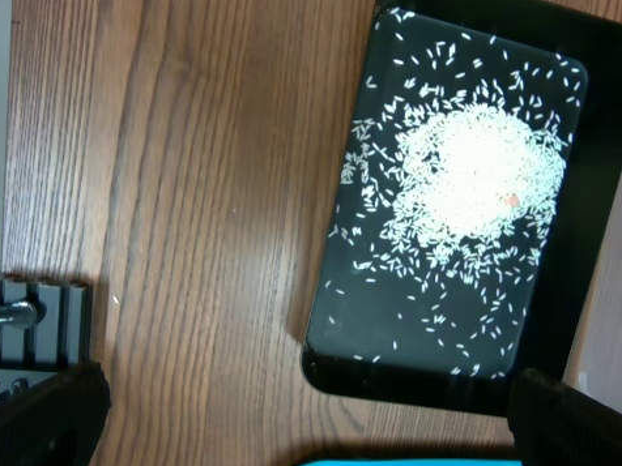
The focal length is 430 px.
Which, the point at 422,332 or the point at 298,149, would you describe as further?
the point at 422,332

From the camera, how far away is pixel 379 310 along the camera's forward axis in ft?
1.019

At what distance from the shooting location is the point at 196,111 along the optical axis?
28.0cm

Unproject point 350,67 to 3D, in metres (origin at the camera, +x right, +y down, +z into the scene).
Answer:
(0.027, -0.113, 0.289)

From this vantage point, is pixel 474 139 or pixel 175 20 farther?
pixel 474 139

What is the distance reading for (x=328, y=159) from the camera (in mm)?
295

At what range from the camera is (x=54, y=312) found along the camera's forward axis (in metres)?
0.265

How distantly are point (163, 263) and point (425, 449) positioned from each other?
24.8cm

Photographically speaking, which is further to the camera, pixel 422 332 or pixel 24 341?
pixel 422 332

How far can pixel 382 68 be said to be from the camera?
0.289 m

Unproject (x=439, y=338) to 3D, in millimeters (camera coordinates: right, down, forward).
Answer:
(97, 80, 320)

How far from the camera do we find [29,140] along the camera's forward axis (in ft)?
0.881

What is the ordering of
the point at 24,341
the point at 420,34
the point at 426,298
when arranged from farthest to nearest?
the point at 426,298, the point at 420,34, the point at 24,341

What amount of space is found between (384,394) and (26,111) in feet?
0.982

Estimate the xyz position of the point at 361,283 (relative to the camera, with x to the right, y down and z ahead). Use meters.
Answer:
(0.036, 0.037, 0.306)

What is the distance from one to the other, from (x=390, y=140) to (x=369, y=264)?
0.290 feet

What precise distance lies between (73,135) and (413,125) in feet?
0.741

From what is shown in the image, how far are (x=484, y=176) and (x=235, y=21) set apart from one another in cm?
20.2

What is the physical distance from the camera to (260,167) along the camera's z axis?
0.950ft

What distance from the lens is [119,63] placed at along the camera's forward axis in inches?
10.62

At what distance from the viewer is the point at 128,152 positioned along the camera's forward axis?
0.277 meters

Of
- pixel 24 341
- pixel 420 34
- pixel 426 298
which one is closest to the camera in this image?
pixel 24 341

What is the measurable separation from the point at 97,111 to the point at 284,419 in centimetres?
25.1
